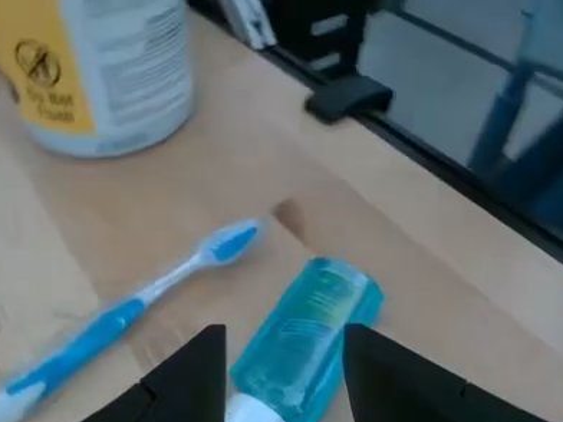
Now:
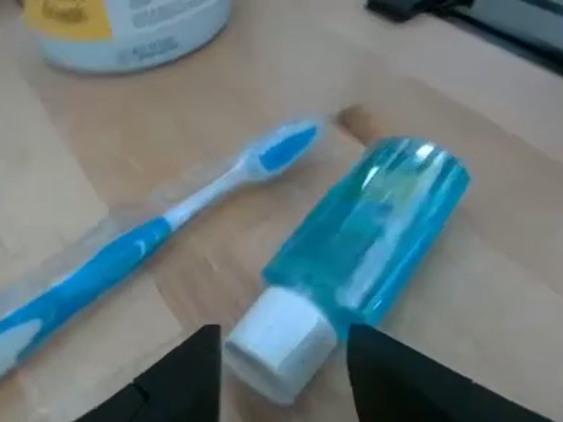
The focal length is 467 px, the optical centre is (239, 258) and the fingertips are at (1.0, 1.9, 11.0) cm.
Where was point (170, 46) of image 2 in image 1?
[141, 139]
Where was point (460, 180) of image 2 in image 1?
[376, 298]
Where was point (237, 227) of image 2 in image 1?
[197, 304]
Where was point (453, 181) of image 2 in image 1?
[371, 301]
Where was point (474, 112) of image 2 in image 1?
[384, 215]
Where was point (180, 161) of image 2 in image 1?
[151, 244]
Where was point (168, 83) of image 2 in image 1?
[139, 171]
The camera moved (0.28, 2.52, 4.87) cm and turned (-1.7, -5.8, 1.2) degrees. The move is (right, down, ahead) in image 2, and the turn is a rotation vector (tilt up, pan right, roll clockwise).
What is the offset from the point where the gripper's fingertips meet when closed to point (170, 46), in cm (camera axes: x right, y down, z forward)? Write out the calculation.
Same point in image 1: (141, 139)
Lens distortion: small
Corrected for the turn = (141, 139) rotated by (1.7, 5.8, -1.2) degrees = (186, 128)
Shift in y = 128 - 46 = 82 px
Pixels from centre = 128 - 258 = -130 px
Depth = (focal length * move down - pixels from centre * move ahead) / shift = (467 * 2.52 - (-130) * 4.87) / 82 = (1176.84 - (-633.1)) / 82 = 1809.94 / 82 = 22.1 cm
Right of the camera = (x - centre x) * depth / focal length = (170 - 239) * 22.1 / 467 = -3.3 cm
Down from the camera = (y - centre y) * depth / focal length = (46 - 258) * 22.1 / 467 = -10.0 cm
From the fingertips = (right, down, depth) - fingertips = (-3.3, -10.0, 22.1) - (1.0, 1.9, 11.0) = (-4.3, -11.9, 11.1) cm
Between the fingers? no
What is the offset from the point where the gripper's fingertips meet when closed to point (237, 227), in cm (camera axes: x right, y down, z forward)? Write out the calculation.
Same point in image 1: (197, 304)
Lens distortion: small
Corrected for the turn = (197, 304) rotated by (1.7, 5.8, -1.2) degrees = (245, 290)
Shift in y = 290 - 227 = 63 px
Pixels from centre = 290 - 258 = 32 px
Depth = (focal length * move down - pixels from centre * move ahead) / shift = (467 * 2.52 - 32 * 4.87) / 63 = (1176.84 - 155.84) / 63 = 1021 / 63 = 16.2 cm
Right of the camera = (x - centre x) * depth / focal length = (237 - 239) * 16.2 / 467 = -0.1 cm
Down from the camera = (y - centre y) * depth / focal length = (227 - 258) * 16.2 / 467 = -1.1 cm
From the fingertips = (right, down, depth) - fingertips = (-0.1, -1.1, 16.2) - (1.0, 1.9, 11.0) = (-1.1, -3.0, 5.2) cm
Between the fingers? no
